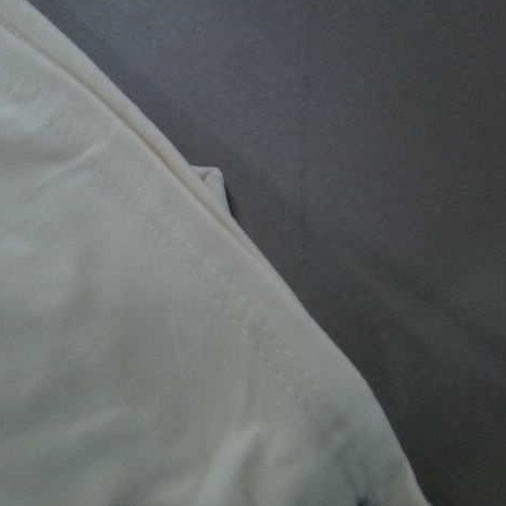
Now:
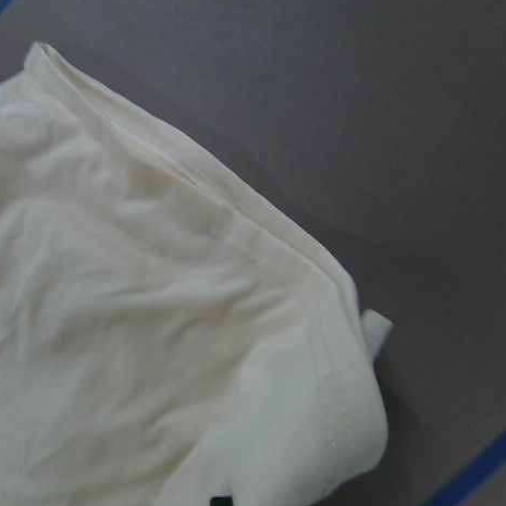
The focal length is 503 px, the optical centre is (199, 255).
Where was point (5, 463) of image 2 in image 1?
out of view
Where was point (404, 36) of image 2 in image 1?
out of view
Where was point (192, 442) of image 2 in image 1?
out of view
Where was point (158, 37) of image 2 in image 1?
out of view
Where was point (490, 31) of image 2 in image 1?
out of view
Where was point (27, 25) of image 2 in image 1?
out of view
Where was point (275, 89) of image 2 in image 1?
out of view
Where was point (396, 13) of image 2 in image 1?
out of view
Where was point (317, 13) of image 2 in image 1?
out of view
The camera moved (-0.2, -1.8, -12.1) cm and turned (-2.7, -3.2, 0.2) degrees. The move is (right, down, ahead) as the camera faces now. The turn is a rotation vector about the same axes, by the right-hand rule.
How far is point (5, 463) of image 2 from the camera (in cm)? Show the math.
In image 1: out of view, so can't triangulate
Depth by eye ≈ 30.5 cm
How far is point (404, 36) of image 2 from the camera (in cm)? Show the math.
In image 1: out of view, so can't triangulate
Depth by eye ≈ 27.8 cm
